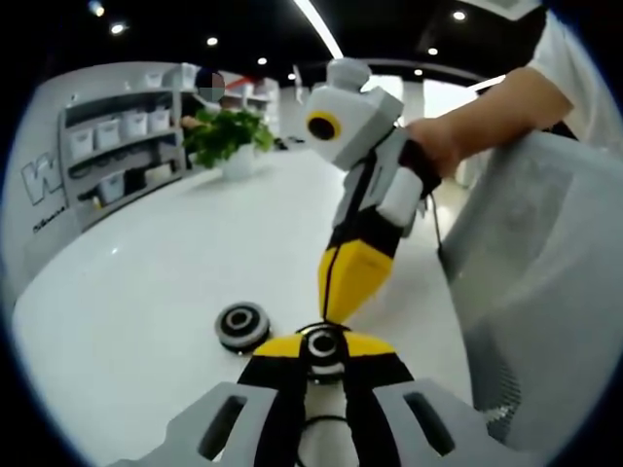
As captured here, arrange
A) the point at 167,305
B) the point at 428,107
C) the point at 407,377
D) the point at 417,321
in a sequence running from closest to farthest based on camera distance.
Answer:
the point at 407,377, the point at 417,321, the point at 167,305, the point at 428,107

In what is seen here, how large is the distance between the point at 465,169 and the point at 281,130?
444.3 cm

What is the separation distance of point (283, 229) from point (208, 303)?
16.4cm

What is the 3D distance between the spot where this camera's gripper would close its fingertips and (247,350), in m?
0.06

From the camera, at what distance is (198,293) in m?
0.19

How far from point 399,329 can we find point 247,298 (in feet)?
0.45

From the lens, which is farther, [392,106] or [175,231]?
[175,231]

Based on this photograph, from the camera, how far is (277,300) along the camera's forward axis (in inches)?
7.05

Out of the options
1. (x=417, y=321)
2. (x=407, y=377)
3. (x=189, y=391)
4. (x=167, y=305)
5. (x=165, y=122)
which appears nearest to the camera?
(x=407, y=377)

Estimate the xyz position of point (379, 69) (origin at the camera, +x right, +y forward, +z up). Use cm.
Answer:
(149.5, 365.9, 416.2)

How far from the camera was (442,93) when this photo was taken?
3450 mm

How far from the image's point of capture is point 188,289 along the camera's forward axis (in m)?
0.19

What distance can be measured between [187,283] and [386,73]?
5683mm

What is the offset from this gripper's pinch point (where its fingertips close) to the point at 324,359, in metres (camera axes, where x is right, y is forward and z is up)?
(0.000, -0.009, -0.012)

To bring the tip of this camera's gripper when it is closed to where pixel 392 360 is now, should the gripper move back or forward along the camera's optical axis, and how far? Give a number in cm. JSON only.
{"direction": "back", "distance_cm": 4.2}

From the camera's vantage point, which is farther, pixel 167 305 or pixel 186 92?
pixel 186 92

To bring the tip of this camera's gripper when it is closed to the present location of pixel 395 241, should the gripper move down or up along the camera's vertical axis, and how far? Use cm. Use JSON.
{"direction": "up", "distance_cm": 5.7}

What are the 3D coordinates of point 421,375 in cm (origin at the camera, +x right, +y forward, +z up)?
(6.9, 10.3, -9.1)

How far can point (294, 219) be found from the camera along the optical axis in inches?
13.35

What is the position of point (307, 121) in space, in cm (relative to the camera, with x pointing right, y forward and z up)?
(-0.9, 14.1, 9.1)

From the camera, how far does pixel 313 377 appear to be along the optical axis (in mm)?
103

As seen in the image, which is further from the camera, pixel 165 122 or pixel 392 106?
pixel 165 122

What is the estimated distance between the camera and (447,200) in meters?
2.73

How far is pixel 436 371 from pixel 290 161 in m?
1.06

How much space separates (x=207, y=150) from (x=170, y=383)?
747mm

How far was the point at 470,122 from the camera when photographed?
0.458 ft

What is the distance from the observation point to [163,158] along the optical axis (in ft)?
6.67
